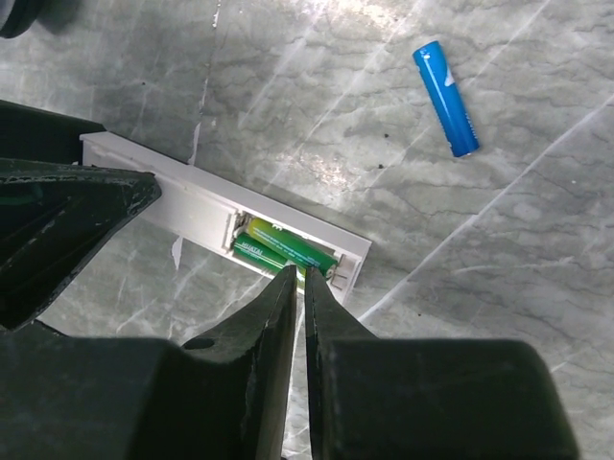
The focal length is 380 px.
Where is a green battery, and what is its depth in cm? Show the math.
Pixel: (273, 237)
Endpoints: (249, 222), (333, 271)
Apparent span = sqrt((333 - 249)**2 + (271 - 222)**2) = 97 px
True span ~ 4.3 cm
Depth = focal length * true span / apparent span = 380 * 4.3 / 97 = 16.8 cm
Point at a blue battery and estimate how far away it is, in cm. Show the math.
Pixel: (434, 67)
Endpoints: (425, 46), (468, 153)
Apparent span = sqrt((468 - 425)**2 + (153 - 46)**2) = 115 px
True span ~ 4.2 cm
Depth = focal length * true span / apparent span = 380 * 4.2 / 115 = 13.9 cm
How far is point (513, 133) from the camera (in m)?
0.143
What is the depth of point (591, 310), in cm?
15.5
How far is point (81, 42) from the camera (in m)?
0.192
